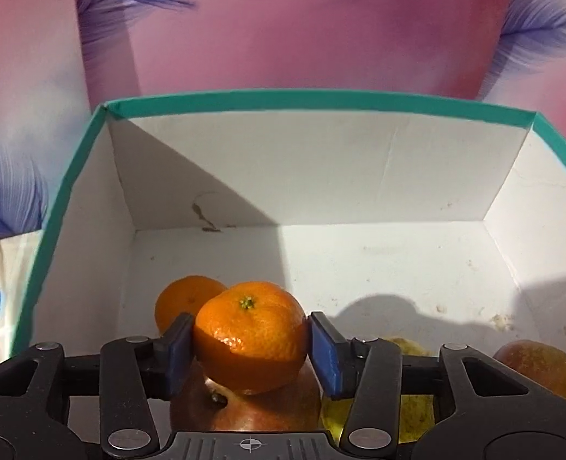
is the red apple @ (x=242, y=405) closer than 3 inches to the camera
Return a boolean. false
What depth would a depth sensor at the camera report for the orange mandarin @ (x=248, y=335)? 4.8 inches
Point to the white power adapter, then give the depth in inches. not in this picture
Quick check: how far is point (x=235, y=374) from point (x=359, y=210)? 7.4 inches
